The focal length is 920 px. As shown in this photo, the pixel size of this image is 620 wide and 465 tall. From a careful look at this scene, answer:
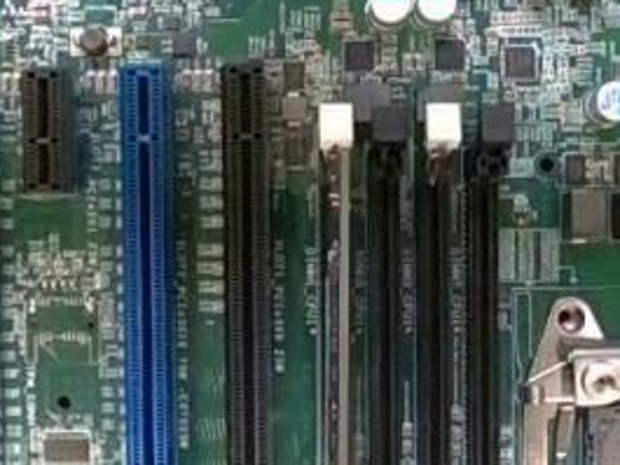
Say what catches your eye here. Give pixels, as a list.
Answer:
- ram (333, 393)

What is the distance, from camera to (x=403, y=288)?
0.633 ft

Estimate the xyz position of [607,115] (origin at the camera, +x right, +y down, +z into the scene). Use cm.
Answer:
(6.0, -2.3, 18.9)

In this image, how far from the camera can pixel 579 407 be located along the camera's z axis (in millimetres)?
195

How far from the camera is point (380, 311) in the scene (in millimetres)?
193

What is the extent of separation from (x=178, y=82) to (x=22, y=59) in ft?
0.111

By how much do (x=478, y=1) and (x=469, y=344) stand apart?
7.2cm

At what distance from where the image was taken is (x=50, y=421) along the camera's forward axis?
0.194 metres

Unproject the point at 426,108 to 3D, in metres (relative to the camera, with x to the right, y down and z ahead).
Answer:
(0.022, -0.024, 0.178)

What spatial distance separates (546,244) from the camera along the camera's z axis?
0.195m

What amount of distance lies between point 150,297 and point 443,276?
6.0 centimetres

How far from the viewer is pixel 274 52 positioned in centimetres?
19.5

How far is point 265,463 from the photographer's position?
18.9 centimetres

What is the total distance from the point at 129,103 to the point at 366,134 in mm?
48

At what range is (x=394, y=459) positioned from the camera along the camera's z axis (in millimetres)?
193
